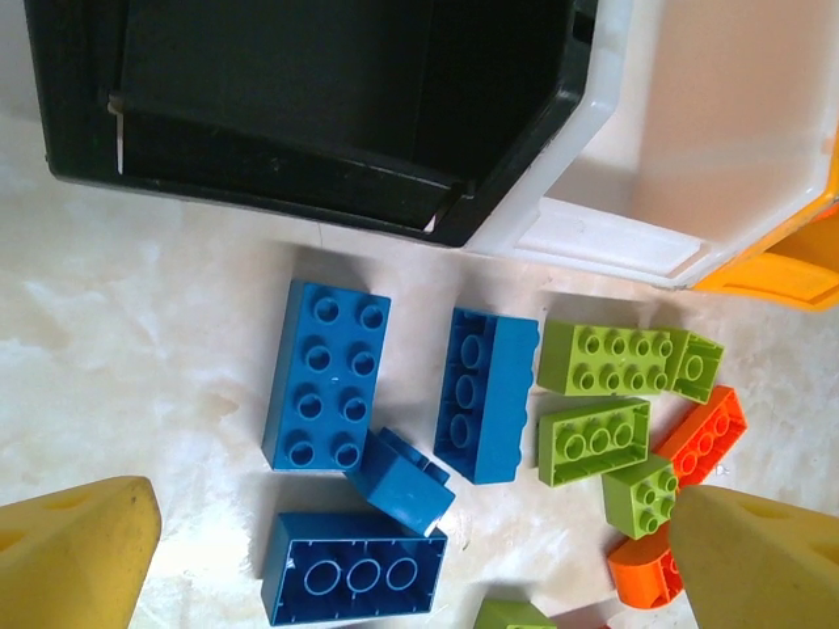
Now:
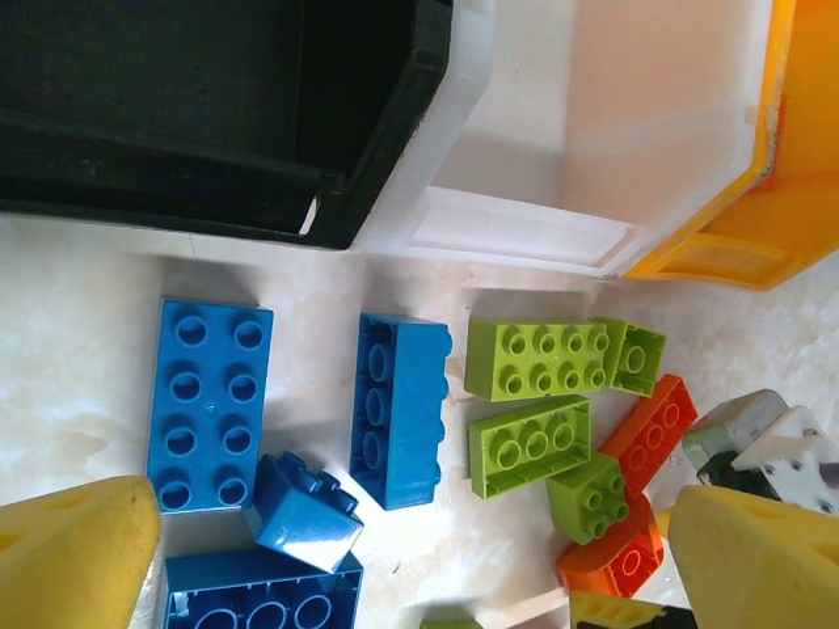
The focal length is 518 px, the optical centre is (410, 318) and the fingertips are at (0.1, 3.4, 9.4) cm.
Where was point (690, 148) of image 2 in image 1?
[767, 174]
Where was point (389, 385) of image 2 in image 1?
[483, 372]
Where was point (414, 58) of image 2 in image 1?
[559, 88]
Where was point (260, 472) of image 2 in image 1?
[367, 441]
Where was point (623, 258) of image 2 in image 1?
[694, 271]
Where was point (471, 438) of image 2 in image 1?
[541, 429]
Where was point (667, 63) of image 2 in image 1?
[748, 96]
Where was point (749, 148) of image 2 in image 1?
[824, 176]
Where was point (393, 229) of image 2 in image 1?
[505, 232]
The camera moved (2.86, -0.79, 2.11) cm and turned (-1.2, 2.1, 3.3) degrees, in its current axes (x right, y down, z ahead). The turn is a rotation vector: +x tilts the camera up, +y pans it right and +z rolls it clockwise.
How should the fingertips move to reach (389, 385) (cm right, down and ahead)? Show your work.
Same point in image 1: (483, 372)
Lens distortion: small
Corrected for the turn = (483, 372) rotated by (1.2, -2.1, -3.3) degrees = (466, 357)
Disparity in x = 466 - 389 = 77 px
Pixels from centre = 466 - 410 = 56 px
Depth = (focal length × move right - pixels from centre × move ahead) / disparity = (518 × 2.86 - 56 × 2.11) / 77 = (1481.48 - 118.16) / 77 = 1363.32 / 77 = 17.7 cm
Right of the camera = (x - centre x) × depth / focal length = (389 - 410) × 17.7 / 518 = -0.7 cm
Down from the camera = (y - centre y) × depth / focal length = (385 - 318) × 17.7 / 518 = 2.3 cm
From the fingertips = (right, down, depth) - fingertips = (-0.7, 2.3, 17.7) - (0.1, 3.4, 9.4) = (-0.8, -1.1, 8.3) cm
Would the fingertips close on that exact spot? no
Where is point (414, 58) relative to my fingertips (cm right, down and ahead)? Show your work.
Same point in image 1: (559, 88)
Lens distortion: small
Corrected for the turn = (559, 88) rotated by (1.2, -2.1, -3.3) degrees = (526, 69)
Disparity in x = 526 - 414 = 112 px
Pixels from centre = 526 - 410 = 116 px
Depth = (focal length × move right - pixels from centre × move ahead) / disparity = (518 × 2.86 - 116 × 2.11) / 112 = (1481.48 - 244.76) / 112 = 1236.72 / 112 = 11.0 cm
Right of the camera = (x - centre x) × depth / focal length = (414 - 410) × 11.0 / 518 = 0.1 cm
Down from the camera = (y - centre y) × depth / focal length = (58 - 318) × 11.0 / 518 = -5.5 cm
From the fingertips = (right, down, depth) - fingertips = (0.1, -5.5, 11.0) - (0.1, 3.4, 9.4) = (0.0, -8.9, 1.6) cm
Would the fingertips close on that exact spot? no
